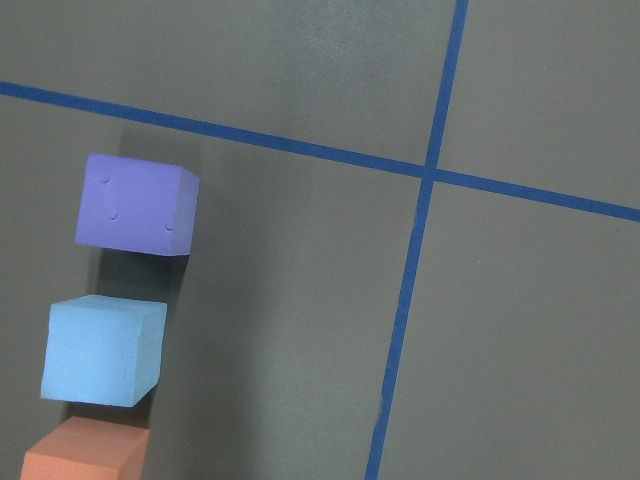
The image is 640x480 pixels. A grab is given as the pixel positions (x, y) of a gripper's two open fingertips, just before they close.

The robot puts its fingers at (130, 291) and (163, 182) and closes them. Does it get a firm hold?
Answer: No

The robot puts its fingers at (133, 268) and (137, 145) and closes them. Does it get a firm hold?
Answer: Yes

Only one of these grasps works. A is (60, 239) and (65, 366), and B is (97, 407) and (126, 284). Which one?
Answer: B

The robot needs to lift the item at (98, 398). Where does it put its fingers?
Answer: [[45, 341], [172, 352]]

